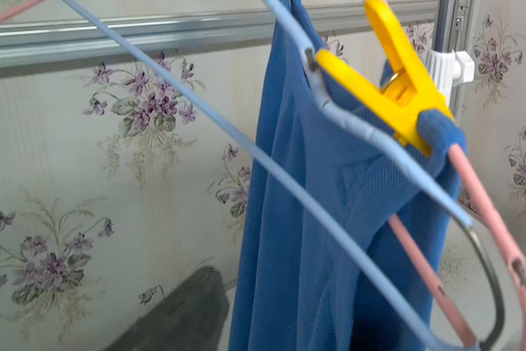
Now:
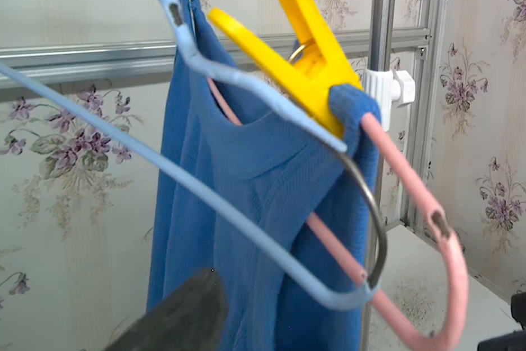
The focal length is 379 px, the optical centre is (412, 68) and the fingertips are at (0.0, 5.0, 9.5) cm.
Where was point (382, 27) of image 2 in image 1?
[447, 13]
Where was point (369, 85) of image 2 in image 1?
[434, 66]
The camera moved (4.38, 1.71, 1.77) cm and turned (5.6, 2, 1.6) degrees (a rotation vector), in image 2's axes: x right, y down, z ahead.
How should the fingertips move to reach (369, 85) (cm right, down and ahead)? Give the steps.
In image 1: (434, 66)
Lens distortion: small
Without the rotation = (434, 66) rotated by (-5.6, -2, -1.6) degrees = (421, 103)
Disparity in x = 421 − 369 = 52 px
Pixels from centre = 421 − 412 = 9 px
Depth = (focal length × move right − pixels from centre × move ahead) / disparity = (379 × 4.38 − 9 × 1.77) / 52 = (1660.02 − 15.93) / 52 = 1644.09 / 52 = 31.6 cm
Right of the camera = (x − centre x) × depth / focal length = (369 − 412) × 31.6 / 379 = -3.6 cm
Down from the camera = (y − centre y) × depth / focal length = (85 − 68) × 31.6 / 379 = 1.4 cm
Offset = (right, down, depth) − fingertips = (-3.6, 1.4, 31.6) − (0.0, 5.0, 9.5) = (-3.6, -3.6, 22.1) cm
Would closing now pinch that exact spot? no
